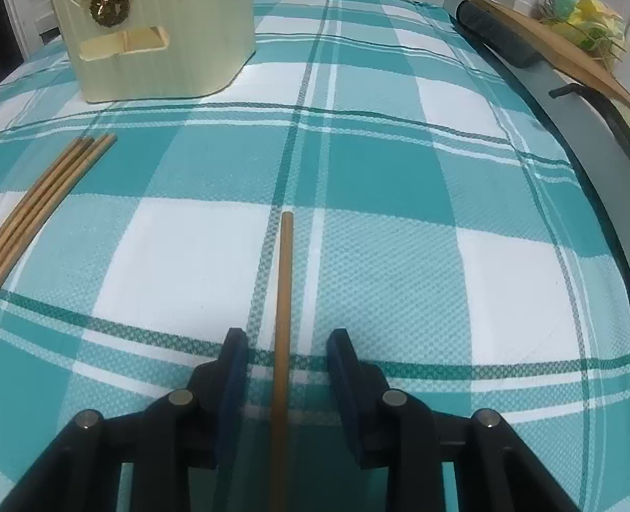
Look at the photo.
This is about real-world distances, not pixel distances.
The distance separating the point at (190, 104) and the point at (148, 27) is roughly 7.3 cm.
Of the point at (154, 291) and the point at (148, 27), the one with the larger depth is the point at (148, 27).
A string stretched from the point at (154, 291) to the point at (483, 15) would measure 52.8 cm.
